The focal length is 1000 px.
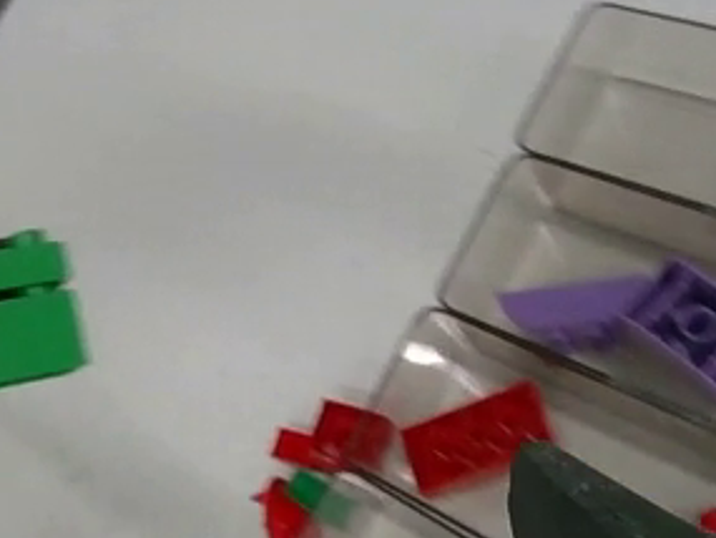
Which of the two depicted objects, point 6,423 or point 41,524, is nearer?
point 41,524

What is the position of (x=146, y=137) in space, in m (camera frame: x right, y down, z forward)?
(-0.132, -0.082, 0.616)

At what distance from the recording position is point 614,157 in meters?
0.50

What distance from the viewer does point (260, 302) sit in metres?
0.54

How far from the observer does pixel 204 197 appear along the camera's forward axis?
58.2cm

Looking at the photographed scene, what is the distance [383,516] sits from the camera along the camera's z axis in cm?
46.9

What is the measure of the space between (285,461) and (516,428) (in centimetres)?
11.9

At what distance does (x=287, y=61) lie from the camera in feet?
1.96

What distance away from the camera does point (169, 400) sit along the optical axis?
1.760ft

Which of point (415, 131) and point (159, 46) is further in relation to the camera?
point (159, 46)

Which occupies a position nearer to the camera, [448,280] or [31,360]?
[31,360]

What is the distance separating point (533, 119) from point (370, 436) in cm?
18.2

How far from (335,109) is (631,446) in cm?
24.9

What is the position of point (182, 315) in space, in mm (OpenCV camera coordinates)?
(-100, 27, 555)

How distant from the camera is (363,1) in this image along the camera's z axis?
590 millimetres

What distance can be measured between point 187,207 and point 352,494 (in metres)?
0.21

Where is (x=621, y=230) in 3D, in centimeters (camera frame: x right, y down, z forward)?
(12.2, -1.7, 48.0)

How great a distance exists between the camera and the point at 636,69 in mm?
510

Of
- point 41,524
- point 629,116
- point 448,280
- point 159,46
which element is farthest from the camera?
point 159,46

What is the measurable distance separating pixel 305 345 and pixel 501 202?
0.12m

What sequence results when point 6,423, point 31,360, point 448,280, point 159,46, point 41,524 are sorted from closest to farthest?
point 31,360
point 448,280
point 41,524
point 6,423
point 159,46

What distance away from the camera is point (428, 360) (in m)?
0.49

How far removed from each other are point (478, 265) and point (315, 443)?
119 millimetres
